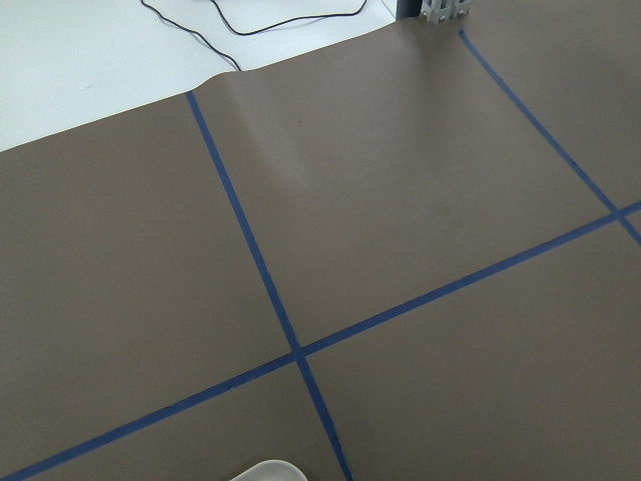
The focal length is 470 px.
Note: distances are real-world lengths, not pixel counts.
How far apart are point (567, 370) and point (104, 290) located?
0.49 metres

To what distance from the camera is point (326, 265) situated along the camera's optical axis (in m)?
0.52

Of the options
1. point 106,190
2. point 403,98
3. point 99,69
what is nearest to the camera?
point 106,190

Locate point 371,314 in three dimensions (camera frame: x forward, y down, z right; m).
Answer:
(0.489, 0.074, 0.053)

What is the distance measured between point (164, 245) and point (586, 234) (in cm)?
47.8

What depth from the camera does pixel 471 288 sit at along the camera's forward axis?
49.9cm

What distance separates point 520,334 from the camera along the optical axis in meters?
0.47

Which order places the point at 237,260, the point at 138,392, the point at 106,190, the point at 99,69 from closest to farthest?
the point at 138,392, the point at 237,260, the point at 106,190, the point at 99,69

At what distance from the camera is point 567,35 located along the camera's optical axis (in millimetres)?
675

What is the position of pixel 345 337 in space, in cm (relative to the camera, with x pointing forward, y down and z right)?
(47.8, 9.6, 2.5)

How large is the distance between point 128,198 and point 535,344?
48.4 cm

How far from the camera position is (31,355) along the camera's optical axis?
1.566ft

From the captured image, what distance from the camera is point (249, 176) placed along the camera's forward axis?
573 millimetres

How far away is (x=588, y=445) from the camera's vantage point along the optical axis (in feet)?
1.40

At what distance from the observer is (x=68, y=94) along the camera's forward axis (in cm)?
78.8

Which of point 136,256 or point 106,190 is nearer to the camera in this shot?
point 136,256

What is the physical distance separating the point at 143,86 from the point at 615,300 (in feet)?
2.49

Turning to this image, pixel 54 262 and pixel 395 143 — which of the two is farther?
pixel 395 143

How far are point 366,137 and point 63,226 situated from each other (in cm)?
38.2

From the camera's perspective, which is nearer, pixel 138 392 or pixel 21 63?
pixel 138 392

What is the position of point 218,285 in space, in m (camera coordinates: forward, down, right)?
(0.508, 0.046, -0.111)

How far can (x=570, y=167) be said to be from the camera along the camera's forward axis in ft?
1.86

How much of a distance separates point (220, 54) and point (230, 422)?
25.35 inches
